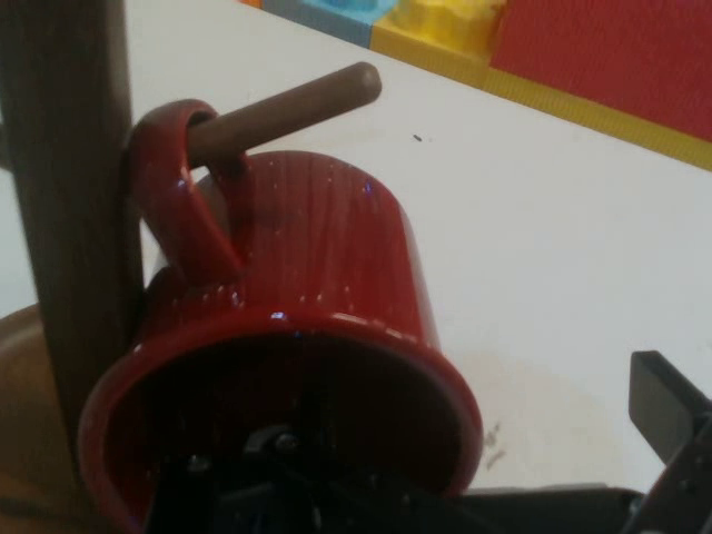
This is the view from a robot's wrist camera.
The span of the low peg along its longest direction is 4.8 cm.
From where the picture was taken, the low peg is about 15.8 cm away.
